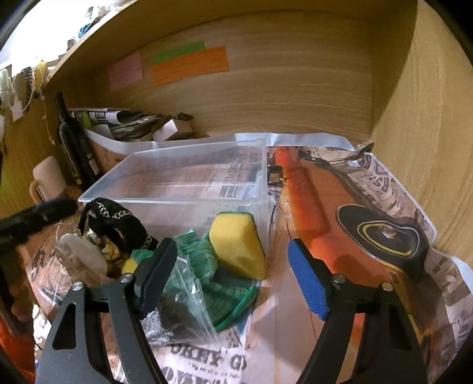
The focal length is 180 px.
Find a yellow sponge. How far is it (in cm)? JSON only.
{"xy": [233, 235], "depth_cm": 13.7}
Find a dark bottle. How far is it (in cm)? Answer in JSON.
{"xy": [79, 155], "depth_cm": 30.8}
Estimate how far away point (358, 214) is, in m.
0.21
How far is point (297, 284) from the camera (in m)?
0.15
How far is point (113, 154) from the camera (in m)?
0.32
